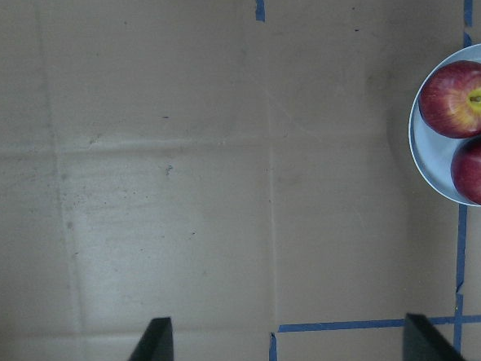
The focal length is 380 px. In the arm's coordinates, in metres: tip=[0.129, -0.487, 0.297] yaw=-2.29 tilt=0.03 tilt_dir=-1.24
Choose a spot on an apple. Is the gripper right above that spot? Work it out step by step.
Apple: at (463, 96)
Spot straight below the gripper: (266, 218)
Gap right in the picture: about 0.193 m
Gap up in the picture: about 0.129 m
Picture right, in the arm's axes = (cos(yaw), sin(yaw)) = (cos(-2.29), sin(-2.29)) = (-0.659, -0.752)
Picture up, in the arm's axes = (-sin(yaw), cos(yaw)) = (0.752, -0.659)
Move = gap right * picture right + gap up * picture up = 0.193 * (-0.659, -0.752) + 0.129 * (0.752, -0.659) = (-0.030, -0.230) m
Goal = tip + move = (0.129, -0.487) + (-0.030, -0.230) = (0.099, -0.717) m
Length of the move = sqrt((-0.030)^2 + (-0.230)^2) = 0.232 m
Lined up (within 0.02 m)? 0.232 >= 0.02, so no
